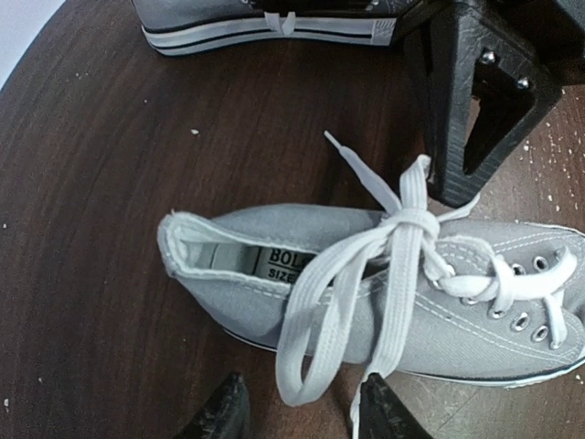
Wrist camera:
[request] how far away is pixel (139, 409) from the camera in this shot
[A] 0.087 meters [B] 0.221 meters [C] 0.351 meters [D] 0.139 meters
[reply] D
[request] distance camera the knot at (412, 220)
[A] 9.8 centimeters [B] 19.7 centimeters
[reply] A
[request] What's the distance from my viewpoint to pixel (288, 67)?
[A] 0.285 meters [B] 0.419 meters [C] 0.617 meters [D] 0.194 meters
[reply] D
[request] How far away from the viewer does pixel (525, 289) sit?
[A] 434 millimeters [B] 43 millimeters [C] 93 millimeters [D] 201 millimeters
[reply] C
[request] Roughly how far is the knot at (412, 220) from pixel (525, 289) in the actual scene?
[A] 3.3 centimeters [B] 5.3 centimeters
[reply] B
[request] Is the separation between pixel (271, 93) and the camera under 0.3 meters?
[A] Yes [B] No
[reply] A
